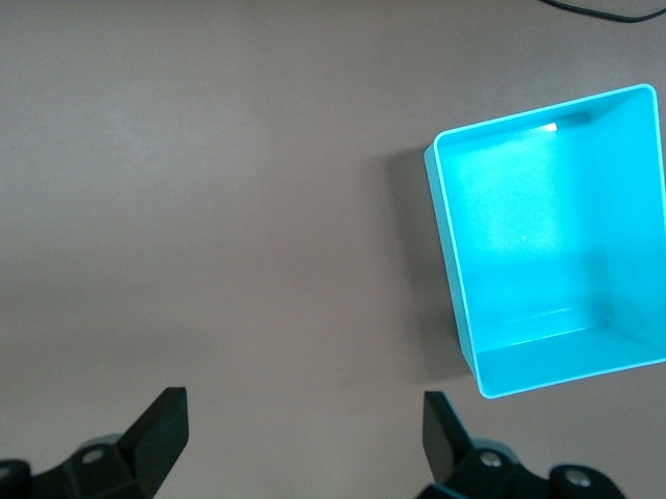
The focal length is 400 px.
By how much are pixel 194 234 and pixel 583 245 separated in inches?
21.02

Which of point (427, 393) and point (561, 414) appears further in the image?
point (561, 414)

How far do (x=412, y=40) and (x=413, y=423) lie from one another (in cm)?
53.2

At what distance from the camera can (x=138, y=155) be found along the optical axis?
20.99 inches

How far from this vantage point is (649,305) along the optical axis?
49.7 cm

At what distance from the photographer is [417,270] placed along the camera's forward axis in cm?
55.7

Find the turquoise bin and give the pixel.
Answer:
(450, 260)

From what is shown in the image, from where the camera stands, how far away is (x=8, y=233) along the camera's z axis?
1.806ft

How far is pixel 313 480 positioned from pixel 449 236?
0.43 m

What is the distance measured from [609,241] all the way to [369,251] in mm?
328

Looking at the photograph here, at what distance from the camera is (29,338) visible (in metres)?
0.57

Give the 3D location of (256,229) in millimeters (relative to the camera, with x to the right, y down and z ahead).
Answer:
(-107, -30, 548)

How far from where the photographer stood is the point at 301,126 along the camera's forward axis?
52.7 centimetres

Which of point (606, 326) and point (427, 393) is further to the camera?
point (606, 326)

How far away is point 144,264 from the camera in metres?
0.56

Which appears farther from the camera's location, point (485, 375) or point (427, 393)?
point (485, 375)

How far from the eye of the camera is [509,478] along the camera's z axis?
9.7cm

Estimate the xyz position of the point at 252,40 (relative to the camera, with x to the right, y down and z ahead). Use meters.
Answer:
(-0.106, -0.269, 0.510)
